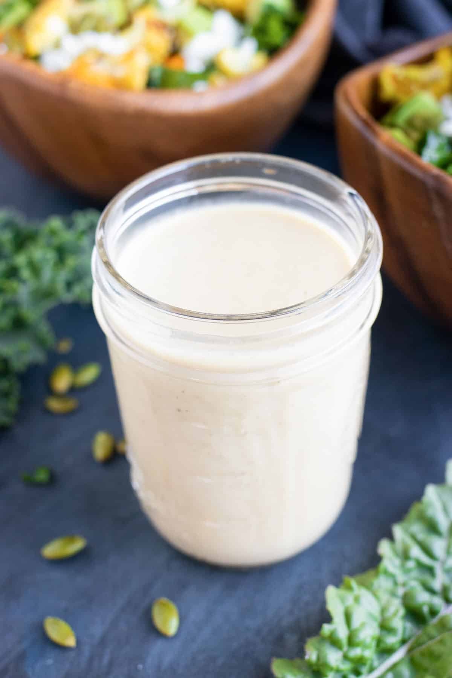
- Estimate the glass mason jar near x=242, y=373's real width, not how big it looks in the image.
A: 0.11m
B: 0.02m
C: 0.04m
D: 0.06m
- D
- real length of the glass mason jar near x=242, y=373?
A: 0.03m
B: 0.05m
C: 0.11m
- C
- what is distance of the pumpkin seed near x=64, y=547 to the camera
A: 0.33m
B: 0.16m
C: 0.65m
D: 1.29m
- A
